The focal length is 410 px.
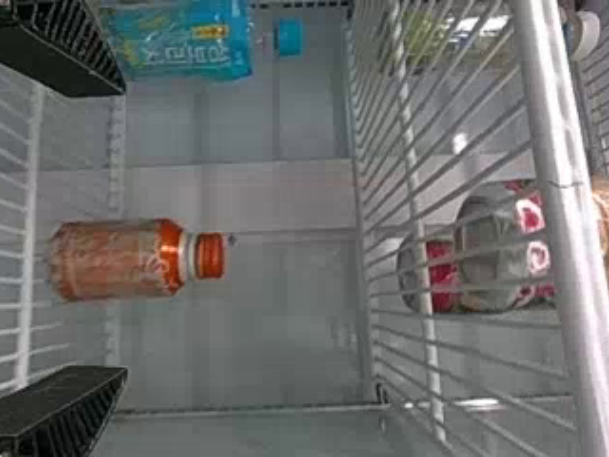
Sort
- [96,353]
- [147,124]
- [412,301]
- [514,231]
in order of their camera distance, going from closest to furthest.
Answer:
1. [514,231]
2. [412,301]
3. [96,353]
4. [147,124]

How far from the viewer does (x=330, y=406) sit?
421mm

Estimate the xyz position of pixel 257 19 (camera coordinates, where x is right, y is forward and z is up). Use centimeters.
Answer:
(-5.9, 51.1, 26.1)

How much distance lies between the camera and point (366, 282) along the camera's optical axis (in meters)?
0.463

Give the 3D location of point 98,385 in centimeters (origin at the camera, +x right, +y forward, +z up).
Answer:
(-7.6, 14.8, -5.8)

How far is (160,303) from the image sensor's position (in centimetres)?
46.6

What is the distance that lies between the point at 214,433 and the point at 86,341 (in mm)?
173

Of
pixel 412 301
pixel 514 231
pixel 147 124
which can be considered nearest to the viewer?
pixel 514 231

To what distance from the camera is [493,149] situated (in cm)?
51.9

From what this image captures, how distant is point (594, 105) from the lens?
0.506 metres

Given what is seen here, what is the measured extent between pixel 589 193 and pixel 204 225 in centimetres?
39.1

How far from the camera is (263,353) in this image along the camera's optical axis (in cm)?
46.6

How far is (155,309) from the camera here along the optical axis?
18.27 inches

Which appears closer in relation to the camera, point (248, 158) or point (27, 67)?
point (27, 67)

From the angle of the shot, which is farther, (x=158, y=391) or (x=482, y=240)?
(x=158, y=391)

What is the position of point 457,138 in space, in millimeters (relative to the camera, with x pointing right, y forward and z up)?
(188, 519, 112)

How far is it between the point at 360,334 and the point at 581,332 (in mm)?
355

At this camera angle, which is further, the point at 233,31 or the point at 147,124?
the point at 147,124

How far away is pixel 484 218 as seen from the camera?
0.217 m

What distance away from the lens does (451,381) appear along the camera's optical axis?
46.0 centimetres

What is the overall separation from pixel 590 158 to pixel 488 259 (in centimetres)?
38.9

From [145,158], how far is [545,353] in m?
0.519

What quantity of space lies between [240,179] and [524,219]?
1.119 ft
